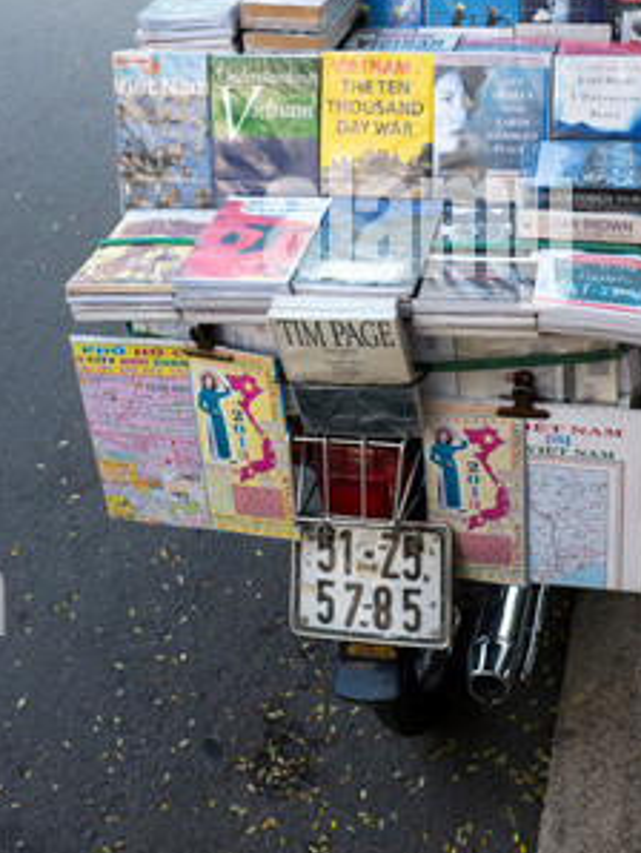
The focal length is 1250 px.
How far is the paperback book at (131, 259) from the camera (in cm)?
259.6
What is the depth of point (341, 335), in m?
2.385
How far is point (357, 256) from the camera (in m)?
2.619
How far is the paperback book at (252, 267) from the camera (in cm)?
255.7
